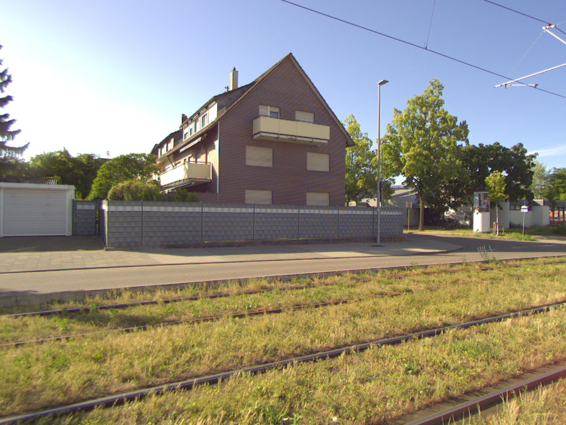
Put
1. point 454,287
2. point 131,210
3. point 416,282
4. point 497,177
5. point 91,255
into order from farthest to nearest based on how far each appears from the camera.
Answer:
1. point 497,177
2. point 131,210
3. point 91,255
4. point 416,282
5. point 454,287

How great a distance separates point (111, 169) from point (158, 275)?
28.7 meters

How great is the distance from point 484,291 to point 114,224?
43.1 ft

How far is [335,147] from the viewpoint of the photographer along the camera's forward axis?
93.1ft

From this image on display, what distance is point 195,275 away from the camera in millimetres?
9497

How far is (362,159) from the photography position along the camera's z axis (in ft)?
155

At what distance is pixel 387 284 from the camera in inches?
320

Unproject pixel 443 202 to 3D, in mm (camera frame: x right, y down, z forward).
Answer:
(19147, -1129, 46263)

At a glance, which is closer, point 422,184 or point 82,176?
point 422,184

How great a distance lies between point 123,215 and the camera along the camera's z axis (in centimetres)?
1543

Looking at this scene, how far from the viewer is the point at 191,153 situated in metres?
29.3

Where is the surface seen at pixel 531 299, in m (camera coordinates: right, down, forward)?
(4.50, 1.52, 7.04)

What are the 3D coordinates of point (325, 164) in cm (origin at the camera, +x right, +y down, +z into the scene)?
(306, -334, 2808)

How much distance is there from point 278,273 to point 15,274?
6252mm

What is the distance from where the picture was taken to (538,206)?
51433 mm

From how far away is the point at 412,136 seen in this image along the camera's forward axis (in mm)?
39398

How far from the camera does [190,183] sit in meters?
25.6

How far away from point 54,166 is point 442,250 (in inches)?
1852

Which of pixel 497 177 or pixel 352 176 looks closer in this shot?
pixel 497 177

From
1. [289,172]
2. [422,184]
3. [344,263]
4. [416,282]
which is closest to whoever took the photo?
[416,282]

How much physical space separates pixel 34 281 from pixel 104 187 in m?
27.5

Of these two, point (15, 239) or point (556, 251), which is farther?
point (556, 251)

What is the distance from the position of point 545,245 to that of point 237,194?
17.7m
